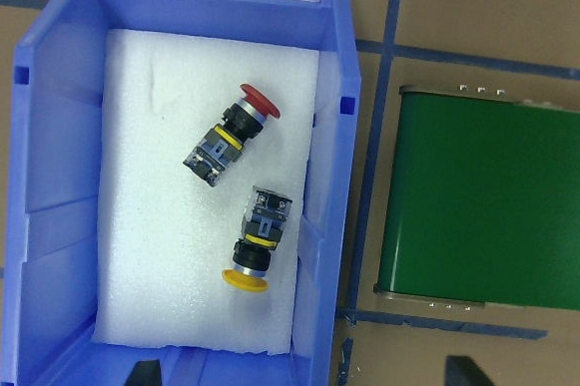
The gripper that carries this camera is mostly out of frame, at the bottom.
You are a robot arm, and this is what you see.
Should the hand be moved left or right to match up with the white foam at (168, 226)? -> left
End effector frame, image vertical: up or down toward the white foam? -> up
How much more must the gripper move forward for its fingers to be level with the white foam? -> 227 mm
